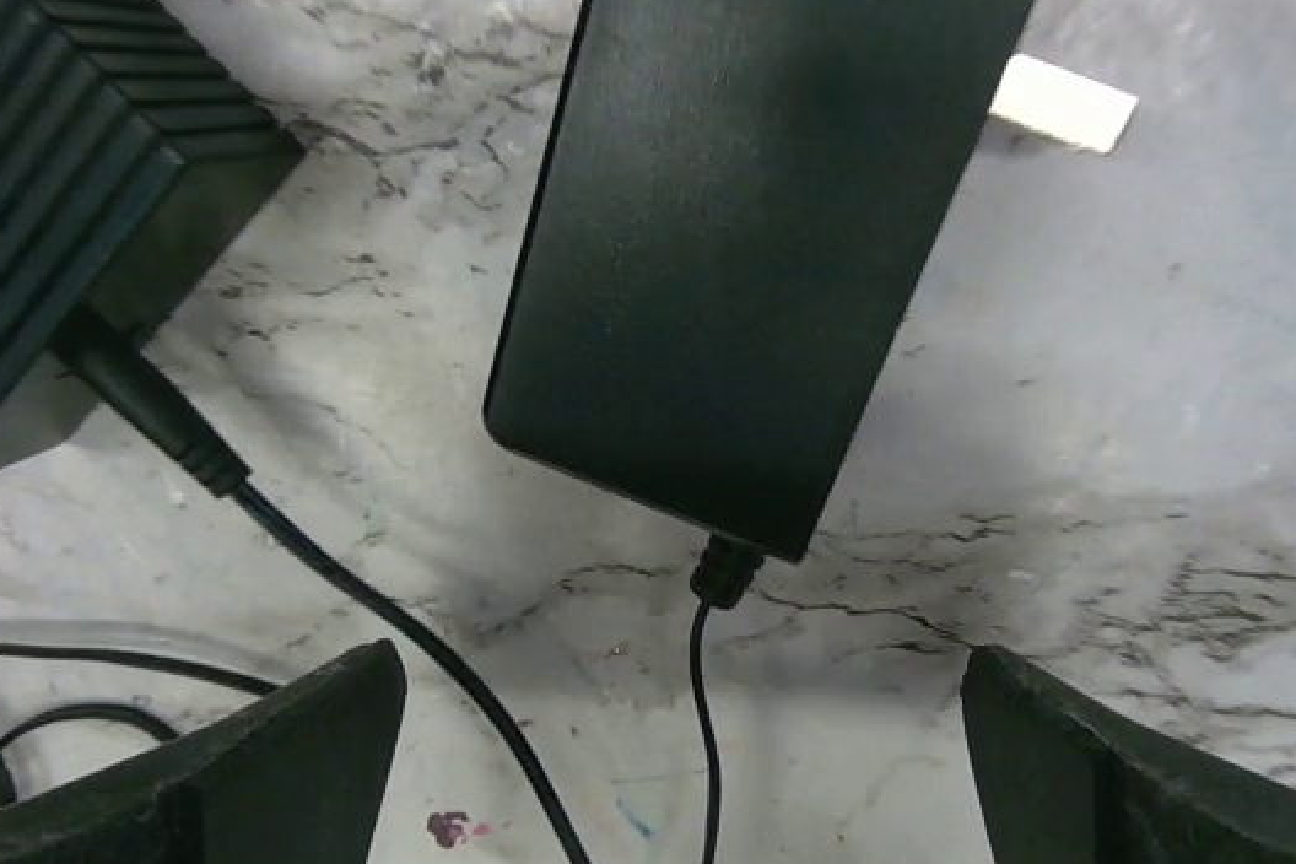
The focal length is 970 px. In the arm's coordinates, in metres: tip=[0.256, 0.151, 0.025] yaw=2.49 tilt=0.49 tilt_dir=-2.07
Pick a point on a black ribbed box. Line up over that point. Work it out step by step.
Black ribbed box: at (101, 158)
Spot straight below the gripper: (688, 631)
Offset right in the picture ~ -0.063 m
Offset up in the picture ~ 0.075 m
Picture right, in the arm's axes = (cos(yaw), sin(yaw)) = (cos(2.49), sin(2.49)) = (-0.795, 0.606)
Picture up, in the arm's axes = (-sin(yaw), cos(yaw)) = (-0.606, -0.795)
Move = offset right * picture right + offset up * picture up = -0.063 * (-0.795, 0.606) + 0.075 * (-0.606, -0.795) = (0.005, -0.098) m
Goal = tip + move = (0.256, 0.151) + (0.005, -0.098) = (0.261, 0.053) m
Distance to move = sqrt(0.005**2 + (-0.098)**2) = 0.098 m
Lined up before the move (within 0.02 m)? 0.098 >= 0.02, so no
